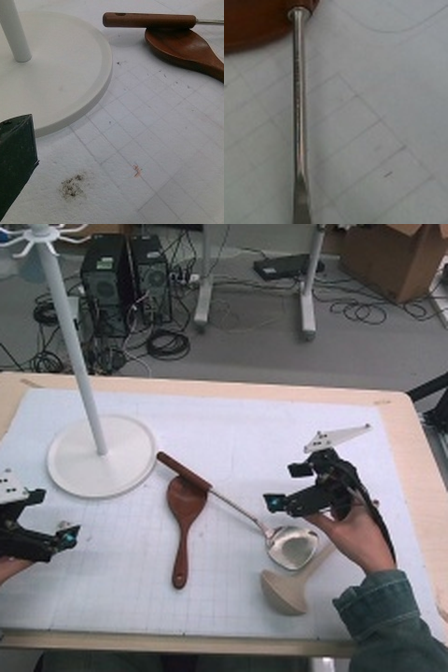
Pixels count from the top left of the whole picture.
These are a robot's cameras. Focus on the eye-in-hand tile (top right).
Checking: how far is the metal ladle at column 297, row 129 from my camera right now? about 0.207 meters
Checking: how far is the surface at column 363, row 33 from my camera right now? about 0.239 meters
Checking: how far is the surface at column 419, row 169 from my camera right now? about 0.197 meters
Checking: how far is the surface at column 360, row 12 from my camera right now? about 0.247 meters
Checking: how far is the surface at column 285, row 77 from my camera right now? about 0.230 meters
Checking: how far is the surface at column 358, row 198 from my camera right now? about 0.194 meters
